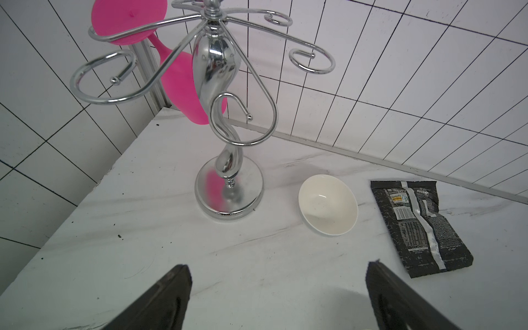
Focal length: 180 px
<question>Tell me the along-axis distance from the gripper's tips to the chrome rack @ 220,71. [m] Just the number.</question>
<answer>0.158</answer>
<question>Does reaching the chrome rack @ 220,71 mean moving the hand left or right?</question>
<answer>left</answer>
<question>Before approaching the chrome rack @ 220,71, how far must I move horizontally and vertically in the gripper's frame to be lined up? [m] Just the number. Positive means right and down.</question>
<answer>-0.057, -0.083</answer>
